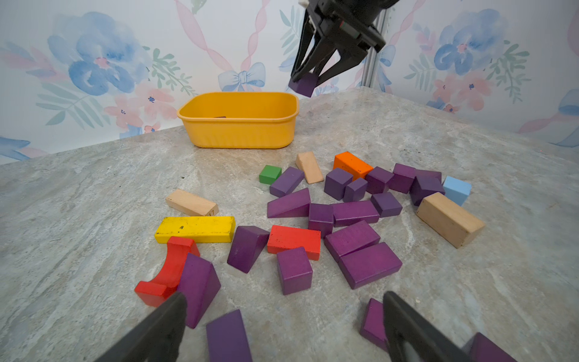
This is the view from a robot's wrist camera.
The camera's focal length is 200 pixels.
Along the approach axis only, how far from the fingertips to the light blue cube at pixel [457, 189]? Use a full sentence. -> The remaining forward travel before the fingers are even with the light blue cube at pixel [457, 189] is 18.1 centimeters.
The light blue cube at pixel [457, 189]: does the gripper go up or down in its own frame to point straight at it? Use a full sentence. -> For pointing at the light blue cube at pixel [457, 189], the required vertical shift in the gripper's own frame is down.
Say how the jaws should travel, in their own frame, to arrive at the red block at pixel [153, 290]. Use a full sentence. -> Using the gripper's own axes, the move from the fingertips to the red block at pixel [153, 290] is 11.7 centimeters left, 7.2 centimeters down and 5.8 centimeters forward.
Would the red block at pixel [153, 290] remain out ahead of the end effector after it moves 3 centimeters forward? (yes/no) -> Yes.
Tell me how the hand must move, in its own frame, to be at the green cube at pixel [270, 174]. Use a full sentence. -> Using the gripper's own axes, the move from the fingertips to the green cube at pixel [270, 174] is 2.5 centimeters left, 4.8 centimeters down and 23.9 centimeters forward.
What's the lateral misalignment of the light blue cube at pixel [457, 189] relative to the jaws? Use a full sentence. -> Measured left/right from the fingertips, the light blue cube at pixel [457, 189] sits 23.4 centimeters right.
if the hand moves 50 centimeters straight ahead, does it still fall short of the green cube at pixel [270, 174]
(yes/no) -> No.
